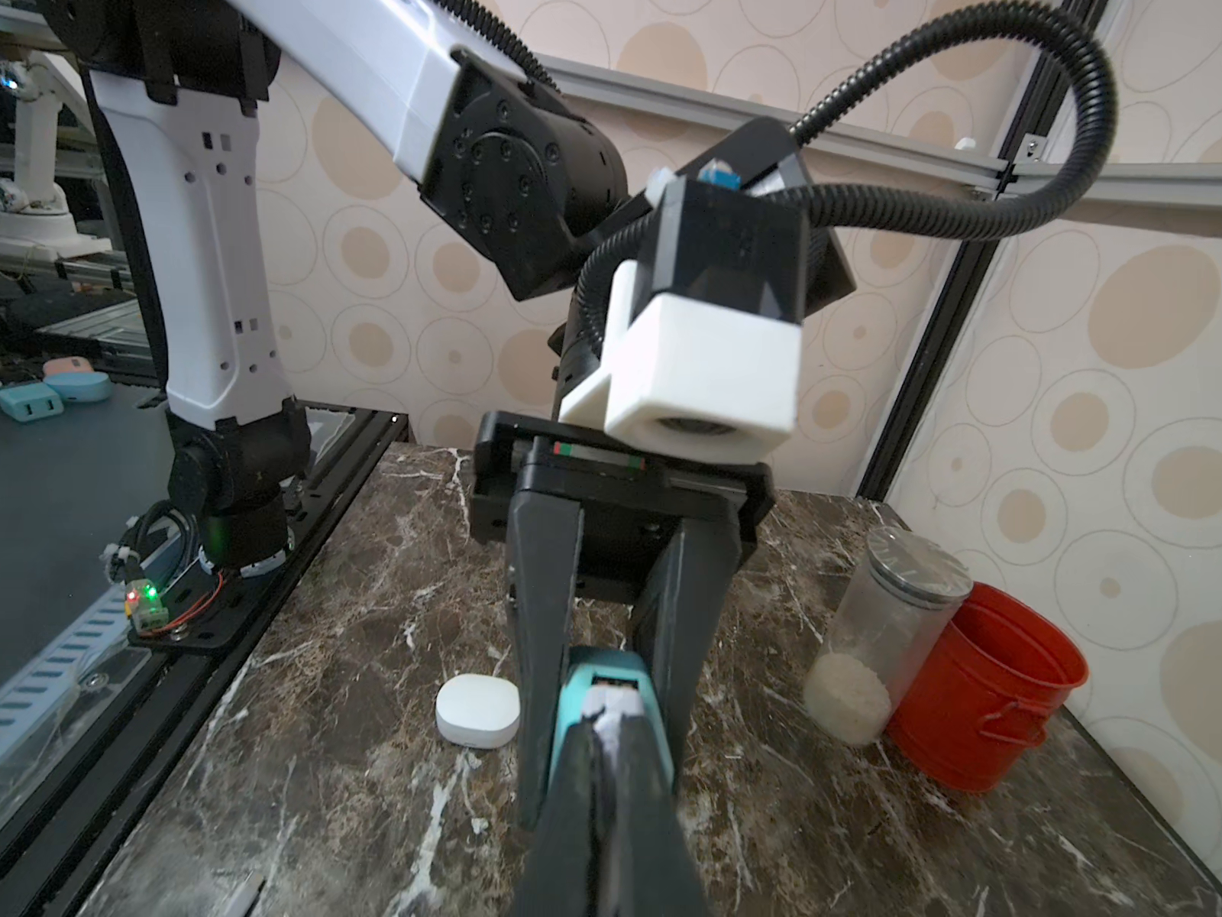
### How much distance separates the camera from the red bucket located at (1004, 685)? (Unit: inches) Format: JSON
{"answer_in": 13.7}

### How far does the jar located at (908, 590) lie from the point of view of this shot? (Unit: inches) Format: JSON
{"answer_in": 13.5}

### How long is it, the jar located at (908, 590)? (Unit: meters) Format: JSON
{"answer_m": 0.162}

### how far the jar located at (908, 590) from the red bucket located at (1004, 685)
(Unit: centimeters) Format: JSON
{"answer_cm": 9.1}

